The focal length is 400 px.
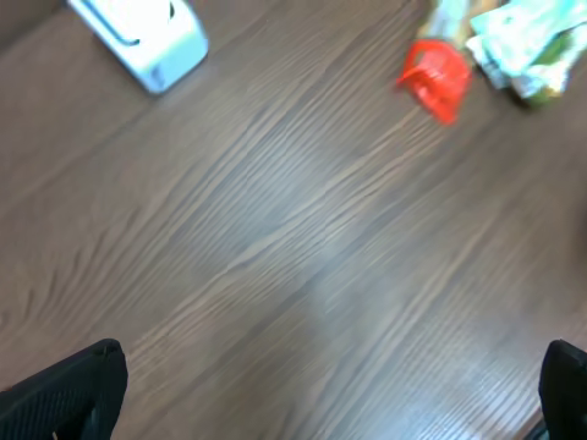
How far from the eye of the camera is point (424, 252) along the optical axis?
0.460m

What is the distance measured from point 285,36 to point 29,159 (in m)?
0.334

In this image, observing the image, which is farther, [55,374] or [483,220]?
[483,220]

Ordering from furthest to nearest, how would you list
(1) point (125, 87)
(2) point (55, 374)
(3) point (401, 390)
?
(1) point (125, 87)
(3) point (401, 390)
(2) point (55, 374)

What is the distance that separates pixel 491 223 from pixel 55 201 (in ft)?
1.672

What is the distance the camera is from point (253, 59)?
0.495 metres

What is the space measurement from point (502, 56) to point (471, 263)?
0.807 feet

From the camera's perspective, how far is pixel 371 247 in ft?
1.513

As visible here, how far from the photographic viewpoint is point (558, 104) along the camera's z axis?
48.4 cm

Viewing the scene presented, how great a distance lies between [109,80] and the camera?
1.616 ft

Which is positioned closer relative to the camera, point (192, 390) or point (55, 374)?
point (55, 374)

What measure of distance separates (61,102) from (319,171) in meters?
0.315

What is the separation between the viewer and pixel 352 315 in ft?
1.479

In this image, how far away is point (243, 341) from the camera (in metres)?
0.448

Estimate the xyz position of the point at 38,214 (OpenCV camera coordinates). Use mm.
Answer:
(-286, -6, 470)

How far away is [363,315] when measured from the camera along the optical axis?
0.451 meters

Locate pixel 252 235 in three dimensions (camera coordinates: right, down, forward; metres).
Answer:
(-0.046, 0.018, 0.464)

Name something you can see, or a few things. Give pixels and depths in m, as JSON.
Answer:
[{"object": "scanner", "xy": [143, 36], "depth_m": 0.429}]
